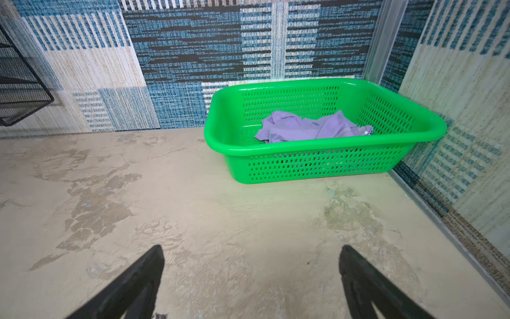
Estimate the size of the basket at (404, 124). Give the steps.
Actual span ≈ 35.9 cm
Opposite edges: (205, 137), (440, 117)
Span in the image = √((440 - 205)² + (137 - 117)²) = 236 px
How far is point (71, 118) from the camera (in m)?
0.499
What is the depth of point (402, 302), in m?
0.061
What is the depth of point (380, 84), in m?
0.431
